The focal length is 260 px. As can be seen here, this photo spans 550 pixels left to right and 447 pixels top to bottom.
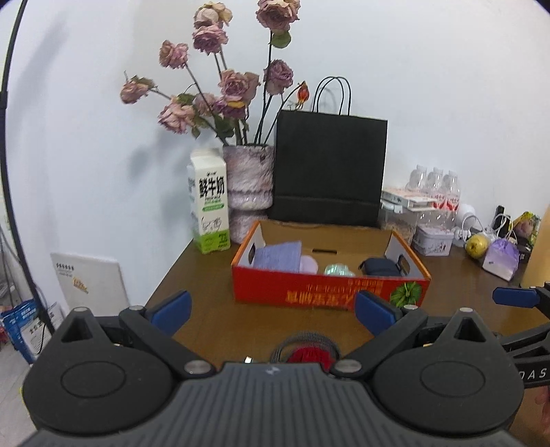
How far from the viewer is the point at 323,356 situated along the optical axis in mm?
264

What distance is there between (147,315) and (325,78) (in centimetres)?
65.1

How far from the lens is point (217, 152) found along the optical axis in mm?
542

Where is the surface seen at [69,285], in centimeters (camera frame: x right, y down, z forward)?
(-90.1, 24.6, 84.5)

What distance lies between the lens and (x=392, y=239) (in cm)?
54.2

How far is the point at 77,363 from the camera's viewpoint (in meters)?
0.047

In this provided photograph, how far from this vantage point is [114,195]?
0.704m

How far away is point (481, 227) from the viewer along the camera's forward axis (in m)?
0.596

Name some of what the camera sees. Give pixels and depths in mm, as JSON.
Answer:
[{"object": "black paper bag", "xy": [330, 169], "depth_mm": 552}, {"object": "purple cloth", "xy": [278, 256], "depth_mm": 470}, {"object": "milk carton", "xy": [210, 206], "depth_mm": 540}, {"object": "dark blue pouch", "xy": [380, 267], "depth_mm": 469}, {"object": "red cardboard box", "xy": [330, 289], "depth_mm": 375}, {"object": "brown table", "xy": [213, 320], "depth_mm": 364}]

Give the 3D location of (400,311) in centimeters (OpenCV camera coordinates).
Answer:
(5.5, 3.5, 9.7)

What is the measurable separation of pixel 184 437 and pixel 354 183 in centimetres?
57.7

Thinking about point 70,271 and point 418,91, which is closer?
point 418,91

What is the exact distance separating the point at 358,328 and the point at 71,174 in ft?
3.166

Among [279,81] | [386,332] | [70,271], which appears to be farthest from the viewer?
[70,271]

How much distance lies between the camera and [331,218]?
0.586m

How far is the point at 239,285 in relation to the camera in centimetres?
39.3

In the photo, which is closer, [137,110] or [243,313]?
[243,313]

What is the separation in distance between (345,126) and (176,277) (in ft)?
1.560
